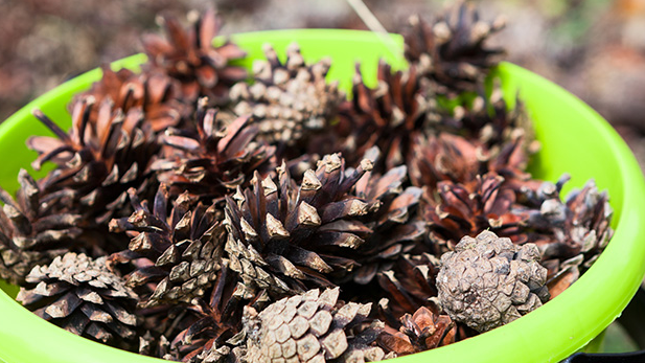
**What's the camera's distance to the closed pine cone at (307, 333)?
Options: 344 mm | 1521 mm | 724 mm | 3196 mm**
344 mm

**What's the camera's distance to the open pine cone at (83, 299)?
Options: 3534 mm | 1670 mm | 789 mm | 373 mm**
373 mm

**What's the camera's distance to the gray pine cone at (490, 281)?
Options: 201 mm | 360 mm**
360 mm

**What's the camera's distance to the pine cone at (297, 228)?
Options: 1705 mm | 368 mm | 1023 mm | 614 mm**
368 mm

